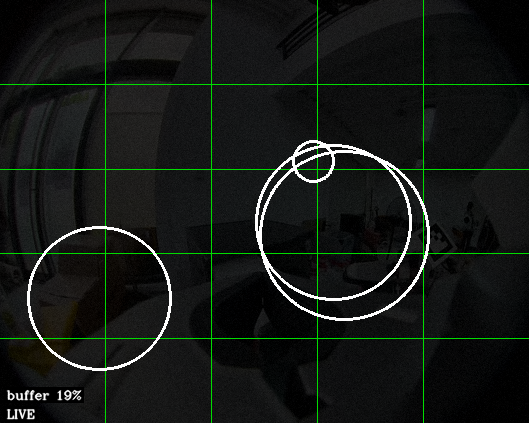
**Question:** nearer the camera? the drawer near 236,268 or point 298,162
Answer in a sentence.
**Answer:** It's the drawer near 236,268.

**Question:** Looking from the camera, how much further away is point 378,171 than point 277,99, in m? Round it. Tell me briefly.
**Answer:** 2.9 m, approximately.

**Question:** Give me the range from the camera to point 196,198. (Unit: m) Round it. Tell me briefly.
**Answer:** Around 1.0 m.

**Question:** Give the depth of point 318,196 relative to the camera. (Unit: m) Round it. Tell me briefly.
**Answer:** Estimated at 1.9 m.

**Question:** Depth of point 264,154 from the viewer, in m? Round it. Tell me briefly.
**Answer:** 1.4 m from the camera.

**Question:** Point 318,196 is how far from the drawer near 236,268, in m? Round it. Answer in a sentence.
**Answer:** I'd say 1.9 m.

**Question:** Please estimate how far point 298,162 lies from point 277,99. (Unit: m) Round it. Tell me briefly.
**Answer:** 0.9 m

